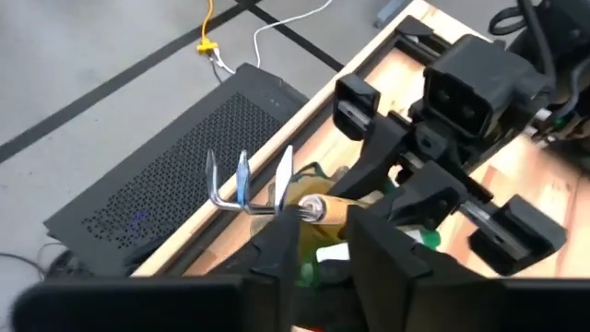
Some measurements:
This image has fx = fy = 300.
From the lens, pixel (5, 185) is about 111.5 cm away.
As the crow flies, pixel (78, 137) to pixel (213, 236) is 123.4 cm.
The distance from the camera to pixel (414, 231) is 20.4 cm.
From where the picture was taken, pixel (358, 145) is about 45.3 cm away.
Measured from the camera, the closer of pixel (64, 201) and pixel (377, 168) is pixel (377, 168).
